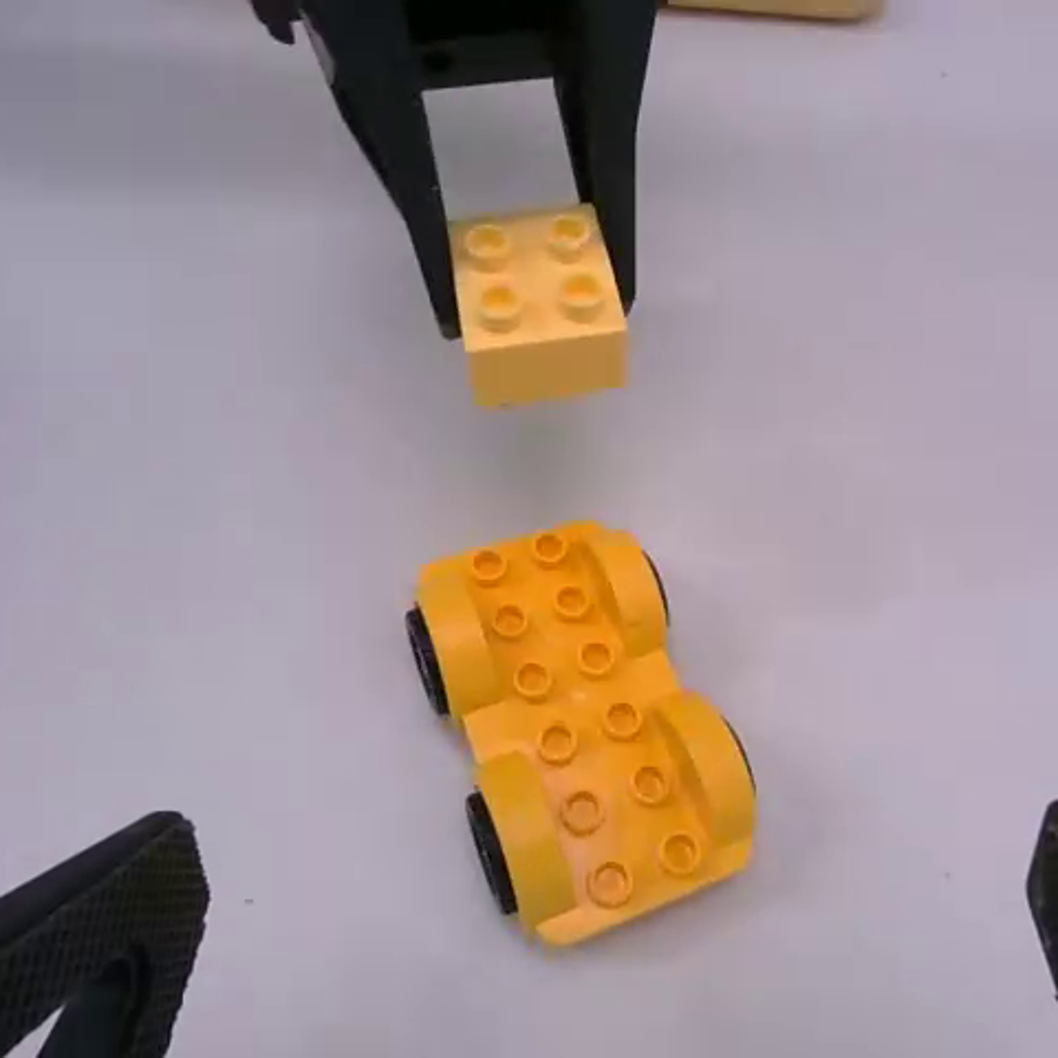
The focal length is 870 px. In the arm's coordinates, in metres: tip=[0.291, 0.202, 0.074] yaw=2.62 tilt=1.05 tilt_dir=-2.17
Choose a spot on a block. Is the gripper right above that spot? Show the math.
Block: at (541, 309)
Spot straight below the gripper: (550, 984)
Error right in the image: about -0.011 m
Error up in the image: about 0.110 m
Image right, in the arm's axes = (cos(yaw), sin(yaw)) = (cos(2.62), sin(2.62)) = (-0.867, 0.498)
Image up, in the arm's axes = (-sin(yaw), cos(yaw)) = (-0.498, -0.867)
Move = error right * image right + error up * image up = -0.011 * (-0.867, 0.498) + 0.110 * (-0.498, -0.867) = (-0.045, -0.101) m
New position = tip + move = (0.291, 0.202) + (-0.045, -0.101) = (0.246, 0.101) m
Distance to move = sqrt((-0.045)^2 + (-0.101)^2) = 0.111 m
Lined up (within 0.02 m)? 0.111 >= 0.02, so no
